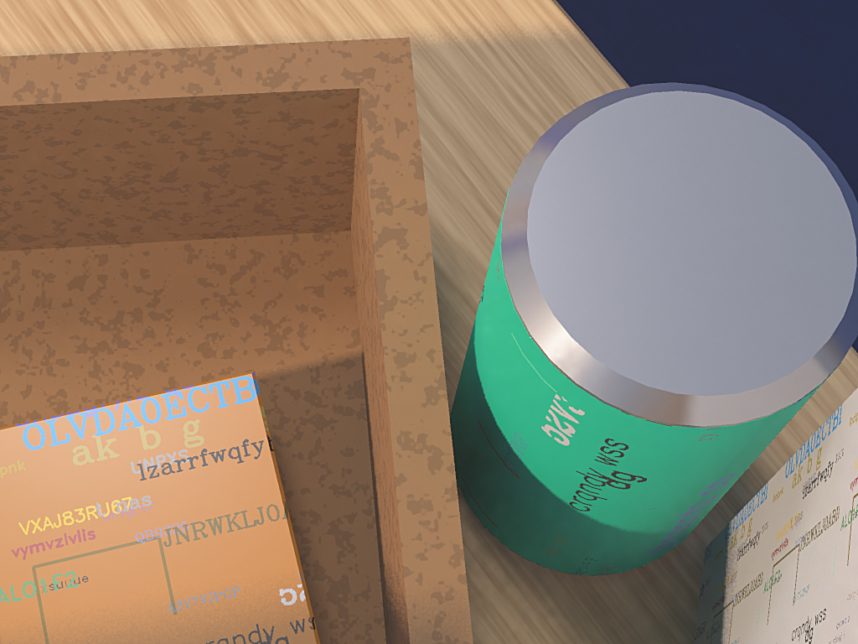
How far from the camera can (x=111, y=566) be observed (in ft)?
1.135

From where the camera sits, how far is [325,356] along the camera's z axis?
39.9 cm

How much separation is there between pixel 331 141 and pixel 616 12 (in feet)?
2.502

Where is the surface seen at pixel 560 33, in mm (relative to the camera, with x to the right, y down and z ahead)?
(35, -77, 440)

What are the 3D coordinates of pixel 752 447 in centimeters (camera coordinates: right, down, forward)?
(5.9, 2.3, 30.1)

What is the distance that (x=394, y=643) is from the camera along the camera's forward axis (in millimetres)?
347

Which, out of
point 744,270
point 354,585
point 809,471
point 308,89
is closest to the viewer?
point 744,270

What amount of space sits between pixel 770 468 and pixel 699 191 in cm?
13.1

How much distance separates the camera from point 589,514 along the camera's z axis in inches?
13.19

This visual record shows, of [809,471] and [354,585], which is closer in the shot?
[809,471]

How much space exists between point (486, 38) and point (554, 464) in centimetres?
15.9

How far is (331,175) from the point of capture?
382 millimetres

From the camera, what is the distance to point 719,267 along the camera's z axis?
28.3 cm

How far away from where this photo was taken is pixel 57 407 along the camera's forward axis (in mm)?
390

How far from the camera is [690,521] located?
35.2 centimetres

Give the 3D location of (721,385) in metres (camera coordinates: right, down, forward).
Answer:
(0.049, 0.011, 0.275)

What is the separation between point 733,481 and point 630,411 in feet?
0.219

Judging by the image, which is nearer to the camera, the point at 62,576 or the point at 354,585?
the point at 62,576

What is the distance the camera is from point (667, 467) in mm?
299

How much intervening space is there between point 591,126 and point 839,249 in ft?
0.158

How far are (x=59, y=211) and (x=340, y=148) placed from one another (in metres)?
0.070

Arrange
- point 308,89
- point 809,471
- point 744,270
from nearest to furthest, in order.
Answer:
point 744,270
point 809,471
point 308,89

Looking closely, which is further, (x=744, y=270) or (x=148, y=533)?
(x=148, y=533)
